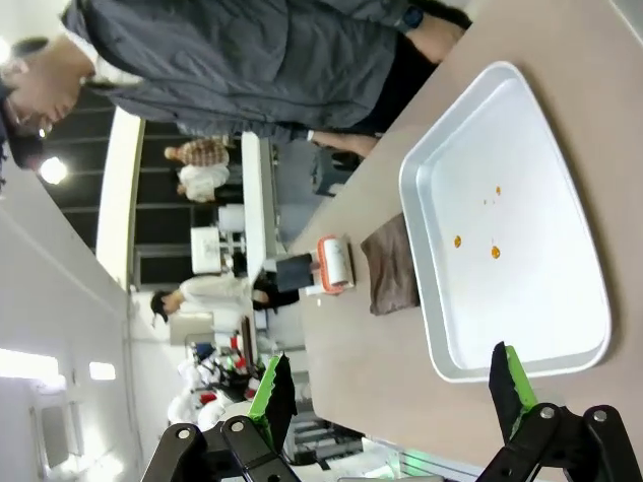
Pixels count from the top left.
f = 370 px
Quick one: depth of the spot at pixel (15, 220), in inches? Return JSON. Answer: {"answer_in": 77.0}
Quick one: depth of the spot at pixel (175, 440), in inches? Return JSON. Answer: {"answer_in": 3.2}
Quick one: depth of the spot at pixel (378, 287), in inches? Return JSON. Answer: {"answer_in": 27.5}
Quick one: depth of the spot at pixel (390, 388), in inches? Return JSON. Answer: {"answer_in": 26.4}
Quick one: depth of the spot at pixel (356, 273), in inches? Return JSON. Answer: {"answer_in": 32.5}
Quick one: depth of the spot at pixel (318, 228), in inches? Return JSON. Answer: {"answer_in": 42.0}
